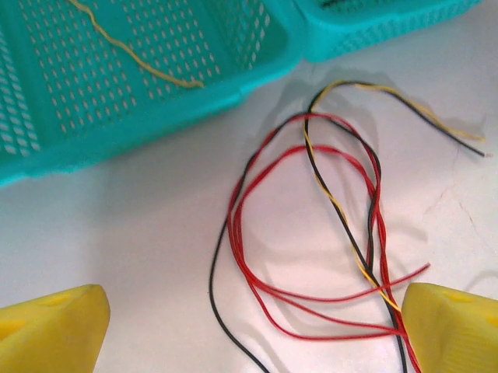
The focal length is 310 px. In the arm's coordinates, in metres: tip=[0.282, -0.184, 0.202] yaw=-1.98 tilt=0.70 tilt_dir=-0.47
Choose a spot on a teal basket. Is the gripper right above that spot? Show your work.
Teal basket: at (80, 104)
Spot straight below the gripper: (244, 277)
Gap right in the picture ≈ -0.160 m
Gap up in the picture ≈ 0.164 m
Picture right, in the arm's axes = (cos(yaw), sin(yaw)) = (cos(-1.98), sin(-1.98)) = (-0.398, -0.917)
Picture up, in the arm's axes = (-sin(yaw), cos(yaw)) = (0.917, -0.398)
Move = gap right × picture right + gap up × picture up = -0.160 × (-0.398, -0.917) + 0.164 × (0.917, -0.398) = (0.214, 0.081) m
New position = tip + move = (0.282, -0.184) + (0.214, 0.081) = (0.496, -0.103) m
Distance to move = √(0.214² + 0.081²) = 0.229 m
Lined up (within 0.02 m)? 0.229 ≥ 0.02, so no
